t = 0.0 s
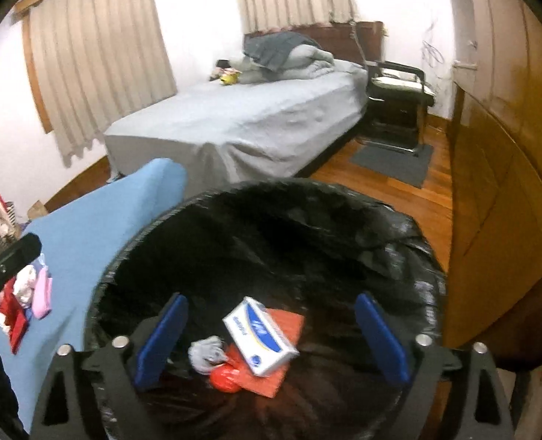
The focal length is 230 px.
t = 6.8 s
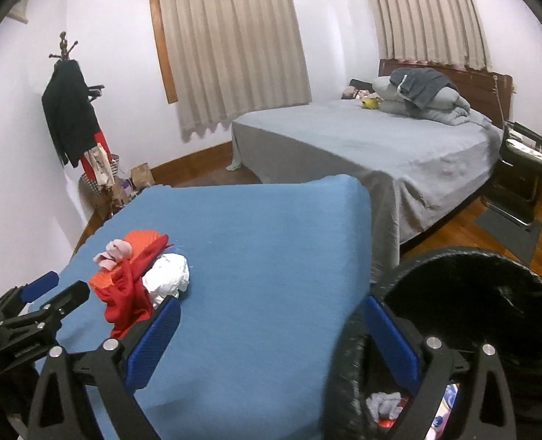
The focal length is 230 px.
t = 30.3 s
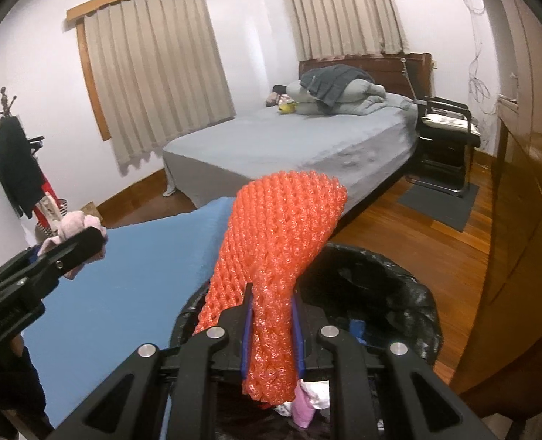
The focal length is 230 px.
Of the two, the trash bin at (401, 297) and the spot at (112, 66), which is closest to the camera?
Measured from the camera, the closer of the trash bin at (401, 297) and the spot at (112, 66) is the trash bin at (401, 297).
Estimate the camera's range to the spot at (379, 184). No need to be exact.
The z-distance from the camera to the spot at (379, 184) is 124 cm.
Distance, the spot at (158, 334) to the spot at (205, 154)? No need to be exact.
Going straight from the spot at (158, 334) to the spot at (205, 154) covers 116 cm.
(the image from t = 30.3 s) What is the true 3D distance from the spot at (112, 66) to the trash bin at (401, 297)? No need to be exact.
The spot at (112, 66) and the trash bin at (401, 297) sit about 289 cm from each other.
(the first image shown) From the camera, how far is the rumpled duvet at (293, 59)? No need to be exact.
The camera depth at the rumpled duvet at (293, 59) is 131 cm.
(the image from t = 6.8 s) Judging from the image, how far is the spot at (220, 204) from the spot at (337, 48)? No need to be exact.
The spot at (220, 204) and the spot at (337, 48) are 329 cm apart.
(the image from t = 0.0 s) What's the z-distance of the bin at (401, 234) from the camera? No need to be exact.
The bin at (401, 234) appears at a camera distance of 18 cm.
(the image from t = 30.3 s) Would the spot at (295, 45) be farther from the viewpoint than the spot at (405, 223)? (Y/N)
Y.
